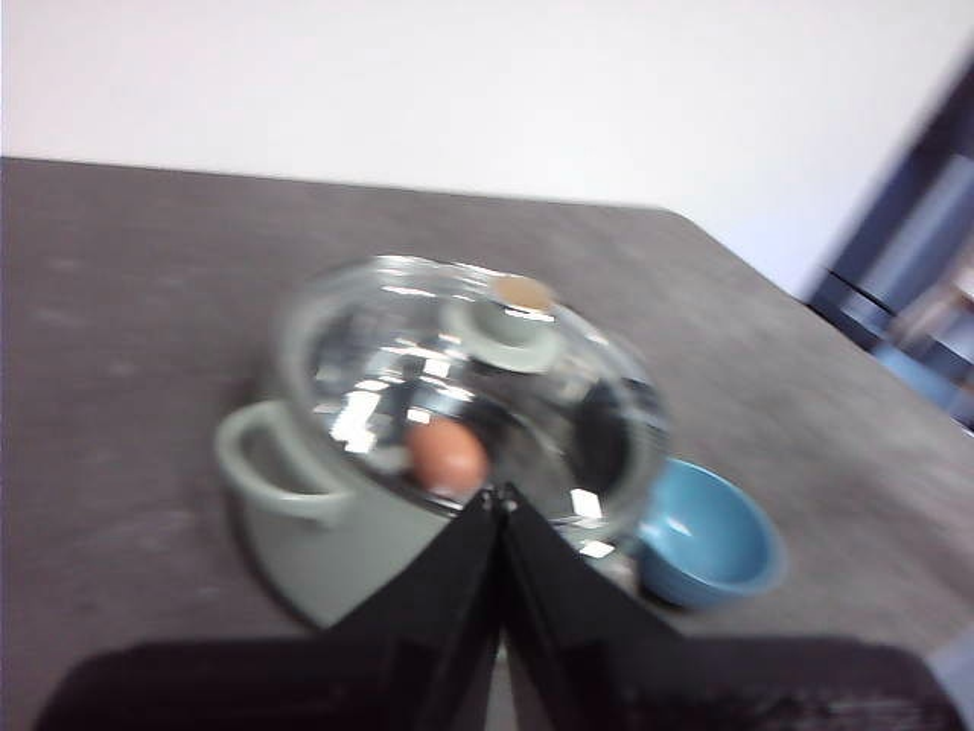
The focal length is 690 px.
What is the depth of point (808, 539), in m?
0.60
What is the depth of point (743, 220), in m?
1.37
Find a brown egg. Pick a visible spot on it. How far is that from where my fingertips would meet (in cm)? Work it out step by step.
Where the fingertips would meet: at (497, 505), depth ≈ 13.3 cm
Brown egg: at (448, 453), depth ≈ 42.6 cm
Ahead = object depth − fingertip depth = 42.6 − 13.3 = 29.3 cm
Right of the fingertips ≈ -3.1 cm
Down from the fingertips ≈ 2.7 cm
Distance = √(ahead² + right² + down²) = √(29.3² + (-3.1)² + 2.7²) = 29.6 cm
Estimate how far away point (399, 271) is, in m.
0.47
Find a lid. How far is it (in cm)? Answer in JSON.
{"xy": [404, 381], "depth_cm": 49.7}
